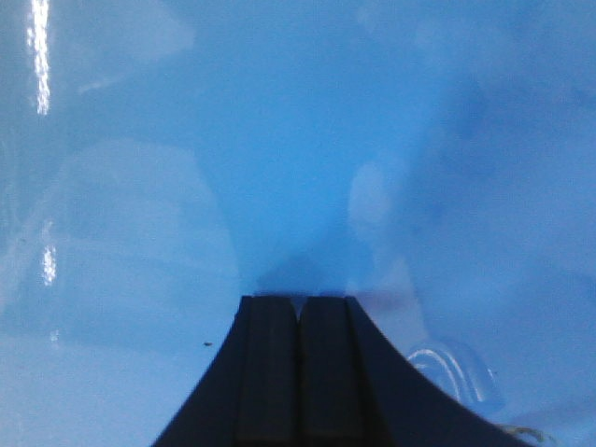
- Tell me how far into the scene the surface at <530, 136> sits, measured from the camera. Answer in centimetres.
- The camera is 9.9 cm from the surface at <530, 136>.
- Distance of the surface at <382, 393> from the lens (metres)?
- 0.073 m, roughly.
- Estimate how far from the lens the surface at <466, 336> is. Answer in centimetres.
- Somewhere near 12.3 cm.
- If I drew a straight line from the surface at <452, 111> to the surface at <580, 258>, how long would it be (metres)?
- Somewhere around 0.051 m.
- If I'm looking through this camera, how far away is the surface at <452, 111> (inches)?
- About 3.8 in.
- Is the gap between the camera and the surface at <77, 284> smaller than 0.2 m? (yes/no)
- Yes
